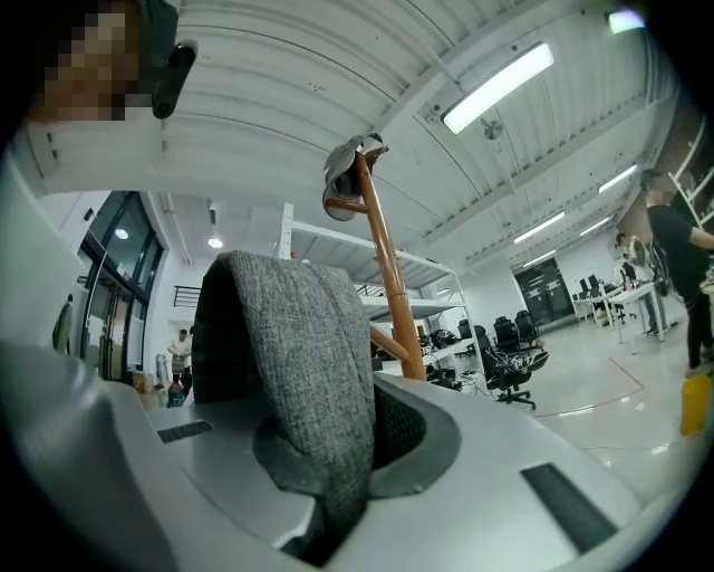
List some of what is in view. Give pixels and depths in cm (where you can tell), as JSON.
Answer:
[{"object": "coat rack", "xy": [384, 263], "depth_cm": 26.8}, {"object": "cap", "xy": [348, 168]}, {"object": "strap", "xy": [300, 359]}]

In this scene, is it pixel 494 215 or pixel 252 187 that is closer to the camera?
pixel 252 187

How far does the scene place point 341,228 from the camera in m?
2.342

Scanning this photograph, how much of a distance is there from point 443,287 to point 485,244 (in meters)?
2.195

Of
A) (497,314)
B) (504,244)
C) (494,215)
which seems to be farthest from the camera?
(497,314)

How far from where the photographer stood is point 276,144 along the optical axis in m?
1.162

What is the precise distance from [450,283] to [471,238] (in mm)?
2360

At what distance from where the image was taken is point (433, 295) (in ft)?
7.639

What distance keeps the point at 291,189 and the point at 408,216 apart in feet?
5.554

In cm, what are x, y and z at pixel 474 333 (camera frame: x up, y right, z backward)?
(-53.1, 131.4, -168.3)

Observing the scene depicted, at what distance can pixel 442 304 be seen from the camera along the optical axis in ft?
4.800

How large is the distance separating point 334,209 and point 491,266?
5.637 m

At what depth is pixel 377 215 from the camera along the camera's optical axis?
0.300 meters

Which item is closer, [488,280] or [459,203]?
[459,203]

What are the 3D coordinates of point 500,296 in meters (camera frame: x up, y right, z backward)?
(-0.271, 4.082, -4.074)

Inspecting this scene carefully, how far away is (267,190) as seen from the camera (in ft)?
5.012

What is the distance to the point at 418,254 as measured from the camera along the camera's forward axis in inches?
134.02

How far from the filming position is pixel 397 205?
7.139 ft
